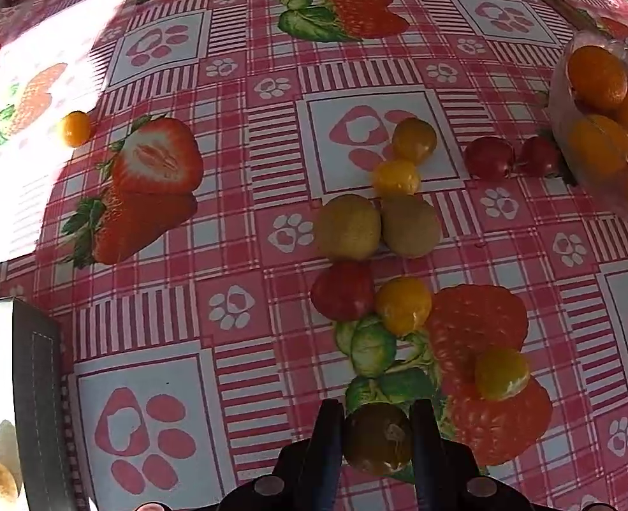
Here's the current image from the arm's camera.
[request] The yellow tomato located at (502, 374) — depth, in cm? Leave out the unit.
[reply] 12.6
[request] I want to know how far the lone orange tomato located at (75, 127) is from the camera. I need it in cm. Leave out the unit.
[reply] 19.1
[request] Does the dark brown-green tomato located at (378, 439) appear closer to the camera than the surface at (167, 51) in this picture? Return a boolean.
[reply] true
[request] Tell me if the surface at (119, 184) is farther away than the surface at (220, 474). Return a boolean.
[reply] true
[request] Find the depth of the surface at (396, 403). I need it in cm. Leave out the unit.
[reply] 13.9
[request] What's the camera depth reading for the surface at (177, 303), in cm? Leave out the unit.
[reply] 16.1
[request] Measure the straight-line distance from the lone orange tomato located at (75, 127) to the dark brown-green tomato located at (378, 439). I need it in cm. Leave out the unit.
[reply] 22.3
